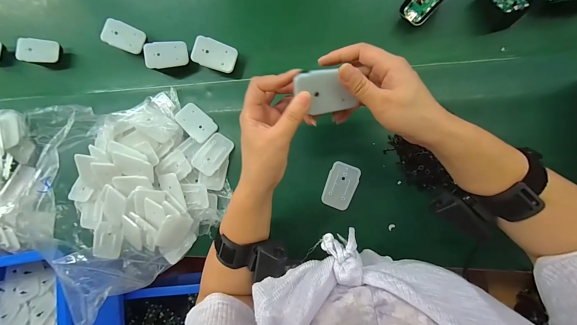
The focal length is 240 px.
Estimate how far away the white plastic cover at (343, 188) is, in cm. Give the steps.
Opposite edges: (348, 164), (332, 207)
Real size ≈ 7.1 cm
Size in pixels = √((348 − 332)² + (207 − 164)²) = 46 px
Distance = focal length × real size ÷ size in pixels = 240 × 7.1 ÷ 46 = 37.0 cm
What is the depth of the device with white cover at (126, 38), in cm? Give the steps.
Opposite edges: (103, 28), (144, 44)
Real size ≈ 7.8 cm
Size in pixels = √((144 − 103)² + (44 − 28)²) = 44 px
Distance = focal length × real size ÷ size in pixels = 240 × 7.8 ÷ 44 = 42.5 cm
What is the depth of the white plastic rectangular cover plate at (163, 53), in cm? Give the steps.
Opposite edges: (143, 57), (187, 51)
Real size ≈ 7.5 cm
Size in pixels = √((187 − 143)² + (57 − 51)²) = 44 px
Distance = focal length × real size ÷ size in pixels = 240 × 7.5 ÷ 44 = 40.9 cm
